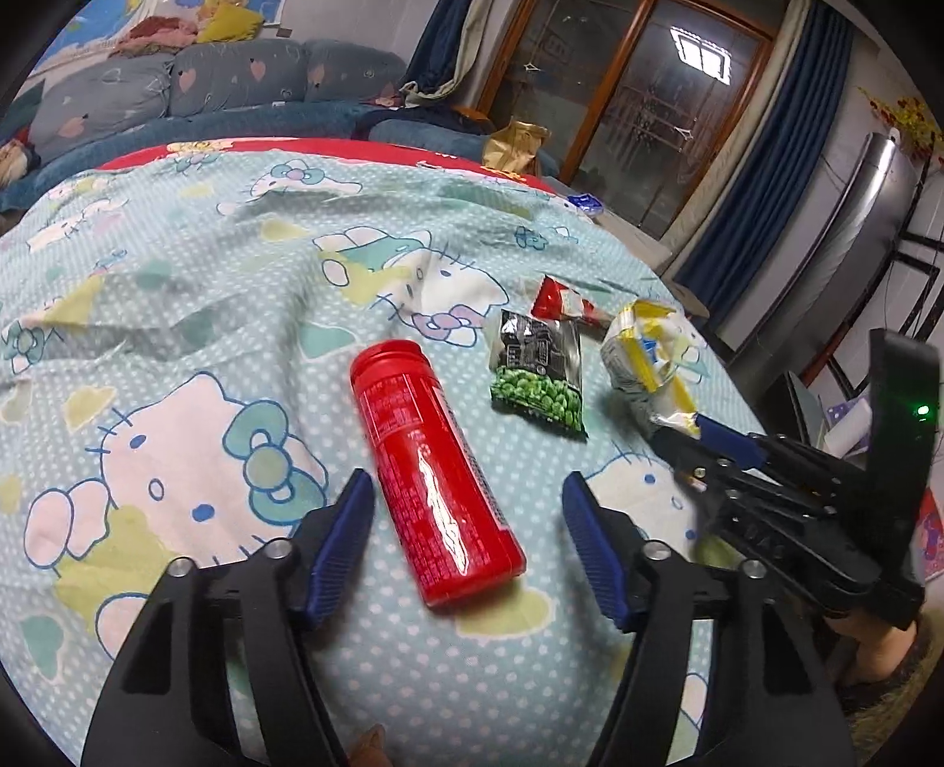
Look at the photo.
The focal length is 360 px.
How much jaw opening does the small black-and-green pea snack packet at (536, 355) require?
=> Around 0.045 m
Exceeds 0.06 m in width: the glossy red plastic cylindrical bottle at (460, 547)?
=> Nope
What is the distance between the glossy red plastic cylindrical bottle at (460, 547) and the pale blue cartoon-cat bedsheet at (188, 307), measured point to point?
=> Around 0.156 m
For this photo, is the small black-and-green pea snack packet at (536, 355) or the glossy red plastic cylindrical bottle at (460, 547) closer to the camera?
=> The glossy red plastic cylindrical bottle
